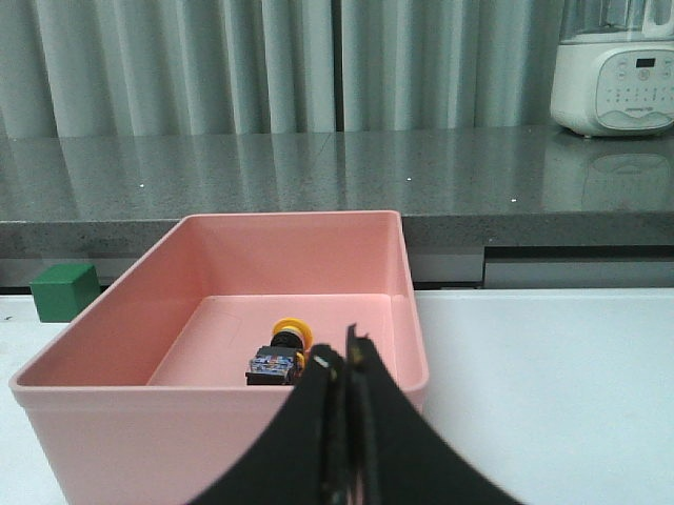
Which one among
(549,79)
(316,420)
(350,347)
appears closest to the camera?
(316,420)

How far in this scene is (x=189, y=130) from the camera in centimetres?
120.9

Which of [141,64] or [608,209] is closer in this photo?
[608,209]

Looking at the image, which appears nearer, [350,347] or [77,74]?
[350,347]

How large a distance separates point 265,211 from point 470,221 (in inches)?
9.20

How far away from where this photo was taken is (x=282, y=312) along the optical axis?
567 mm

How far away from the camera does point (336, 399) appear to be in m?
0.089

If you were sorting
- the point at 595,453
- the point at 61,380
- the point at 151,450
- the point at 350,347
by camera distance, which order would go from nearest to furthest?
1. the point at 350,347
2. the point at 151,450
3. the point at 61,380
4. the point at 595,453

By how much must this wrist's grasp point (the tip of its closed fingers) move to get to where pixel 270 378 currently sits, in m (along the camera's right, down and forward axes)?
(-0.053, 0.077, 0.294)

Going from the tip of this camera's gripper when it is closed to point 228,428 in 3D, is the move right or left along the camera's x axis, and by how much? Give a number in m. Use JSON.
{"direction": "left", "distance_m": 0.063}

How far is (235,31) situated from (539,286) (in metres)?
0.844

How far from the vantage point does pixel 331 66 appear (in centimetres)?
113.1

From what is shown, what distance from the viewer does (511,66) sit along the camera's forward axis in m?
1.114

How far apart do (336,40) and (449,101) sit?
27.9cm

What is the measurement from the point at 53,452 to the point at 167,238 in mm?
245

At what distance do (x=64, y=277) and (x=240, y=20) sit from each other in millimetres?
760

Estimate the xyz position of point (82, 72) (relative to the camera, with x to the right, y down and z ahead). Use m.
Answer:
(-0.569, -0.381, 1.186)

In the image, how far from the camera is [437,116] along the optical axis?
1169mm

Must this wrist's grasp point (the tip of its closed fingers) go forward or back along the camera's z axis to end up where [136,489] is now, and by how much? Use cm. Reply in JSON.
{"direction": "forward", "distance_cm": 20.4}

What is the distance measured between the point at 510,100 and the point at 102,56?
3.012ft

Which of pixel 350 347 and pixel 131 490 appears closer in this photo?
pixel 350 347

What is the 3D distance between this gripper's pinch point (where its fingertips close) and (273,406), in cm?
18.4

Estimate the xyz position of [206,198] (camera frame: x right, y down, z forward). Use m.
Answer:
(-0.164, -0.054, 0.672)

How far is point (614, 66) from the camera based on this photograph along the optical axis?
2.841ft

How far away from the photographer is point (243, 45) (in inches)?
44.87

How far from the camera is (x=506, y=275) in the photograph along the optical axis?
60.8cm

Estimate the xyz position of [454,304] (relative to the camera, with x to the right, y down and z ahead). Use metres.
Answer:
(0.134, 0.071, 0.576)
